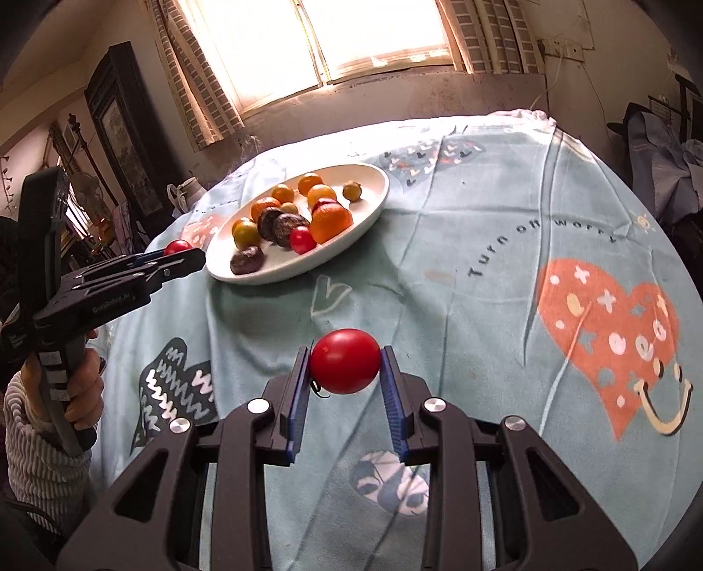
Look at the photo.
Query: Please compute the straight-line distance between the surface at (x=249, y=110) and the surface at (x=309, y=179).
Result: 42.5 inches
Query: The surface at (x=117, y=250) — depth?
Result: 61.0 inches
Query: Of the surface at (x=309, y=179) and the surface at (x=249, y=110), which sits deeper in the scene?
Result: the surface at (x=249, y=110)
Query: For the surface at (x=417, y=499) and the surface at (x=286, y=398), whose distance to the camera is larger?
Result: the surface at (x=417, y=499)
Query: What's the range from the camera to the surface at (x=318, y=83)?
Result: 34.9 inches
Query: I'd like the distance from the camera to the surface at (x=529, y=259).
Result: 7.4 inches
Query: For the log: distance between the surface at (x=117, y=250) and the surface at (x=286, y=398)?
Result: 92.7 inches
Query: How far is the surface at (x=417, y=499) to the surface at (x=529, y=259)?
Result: 7.7 inches
